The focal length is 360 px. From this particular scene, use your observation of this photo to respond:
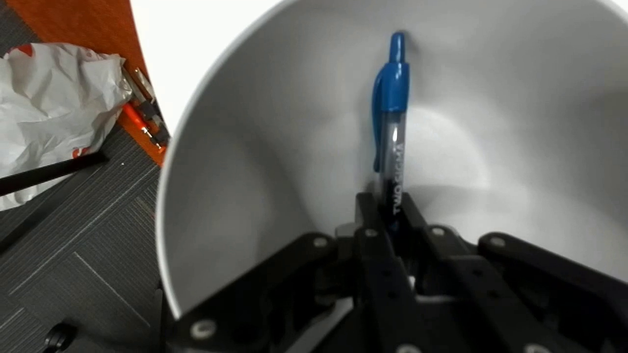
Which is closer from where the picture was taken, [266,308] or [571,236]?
[266,308]

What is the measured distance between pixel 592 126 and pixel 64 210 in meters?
1.130

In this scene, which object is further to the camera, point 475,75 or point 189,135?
point 475,75

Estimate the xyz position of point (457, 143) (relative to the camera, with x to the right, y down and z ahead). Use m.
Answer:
(0.066, -0.016, 0.170)

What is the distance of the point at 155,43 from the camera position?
0.162 m

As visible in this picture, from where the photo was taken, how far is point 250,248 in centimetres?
15.4

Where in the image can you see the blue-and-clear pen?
(394, 93)

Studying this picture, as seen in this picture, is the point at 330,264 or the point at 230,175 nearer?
the point at 330,264

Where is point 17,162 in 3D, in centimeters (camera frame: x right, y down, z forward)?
(-59.1, -3.0, 71.3)

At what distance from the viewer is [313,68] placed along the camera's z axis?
0.137 meters

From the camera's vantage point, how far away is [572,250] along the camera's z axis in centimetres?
14.8

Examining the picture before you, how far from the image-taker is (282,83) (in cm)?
13.2

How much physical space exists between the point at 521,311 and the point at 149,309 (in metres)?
1.099

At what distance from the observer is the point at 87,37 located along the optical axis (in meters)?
0.851

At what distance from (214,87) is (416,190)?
112 millimetres

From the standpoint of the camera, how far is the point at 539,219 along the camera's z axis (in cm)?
15.9

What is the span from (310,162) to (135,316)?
3.443ft

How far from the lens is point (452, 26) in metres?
0.133
